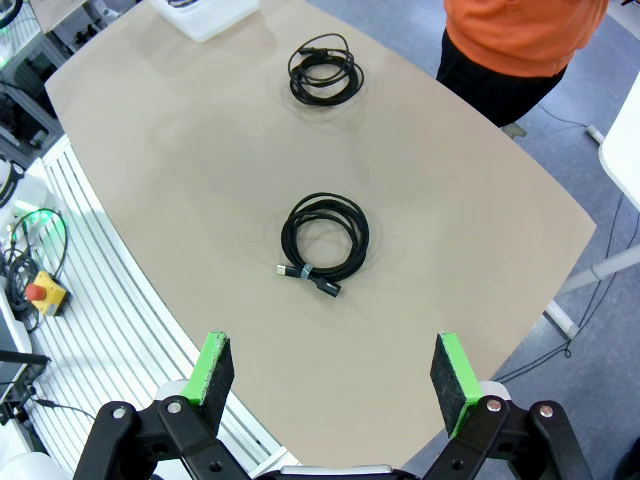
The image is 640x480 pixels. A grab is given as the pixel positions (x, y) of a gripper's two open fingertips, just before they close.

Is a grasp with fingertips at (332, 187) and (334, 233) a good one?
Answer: Yes

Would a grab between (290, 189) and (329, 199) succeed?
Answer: No

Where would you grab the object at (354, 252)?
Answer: [[340, 238], [374, 229]]

